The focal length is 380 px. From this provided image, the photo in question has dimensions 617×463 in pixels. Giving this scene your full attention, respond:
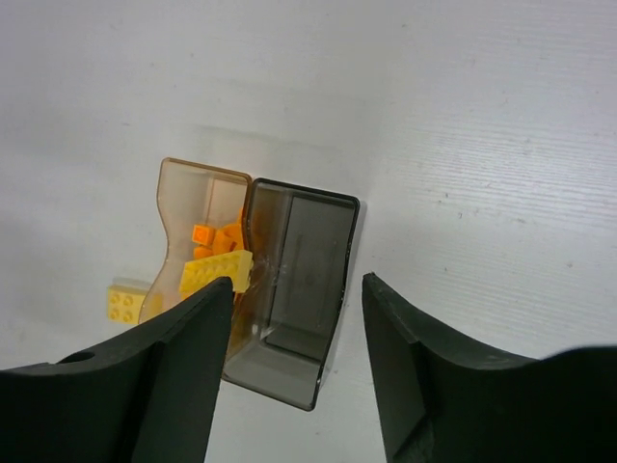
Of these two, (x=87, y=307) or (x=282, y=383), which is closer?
(x=282, y=383)

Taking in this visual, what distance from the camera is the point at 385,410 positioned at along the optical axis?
10.6cm

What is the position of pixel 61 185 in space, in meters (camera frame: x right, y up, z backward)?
(-0.273, 0.053, -0.413)

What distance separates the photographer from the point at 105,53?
0.384m

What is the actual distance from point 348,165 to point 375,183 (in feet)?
0.091

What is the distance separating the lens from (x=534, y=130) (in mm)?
278

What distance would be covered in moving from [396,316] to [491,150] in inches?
9.31

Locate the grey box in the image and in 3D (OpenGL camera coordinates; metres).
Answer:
(294, 287), at (-0.014, -0.048, -0.343)

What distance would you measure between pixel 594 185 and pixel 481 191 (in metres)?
0.075

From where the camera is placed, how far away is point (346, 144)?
0.319m

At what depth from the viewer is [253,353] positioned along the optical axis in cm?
35.1

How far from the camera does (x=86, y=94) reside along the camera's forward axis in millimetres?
395

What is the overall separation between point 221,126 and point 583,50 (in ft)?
0.951

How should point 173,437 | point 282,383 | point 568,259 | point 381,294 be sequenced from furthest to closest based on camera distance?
point 282,383 > point 568,259 > point 381,294 > point 173,437

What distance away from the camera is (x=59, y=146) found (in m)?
0.410

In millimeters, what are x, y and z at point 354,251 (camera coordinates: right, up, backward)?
(37, -14, -324)

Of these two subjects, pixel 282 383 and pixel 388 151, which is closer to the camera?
pixel 388 151

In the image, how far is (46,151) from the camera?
0.416 metres
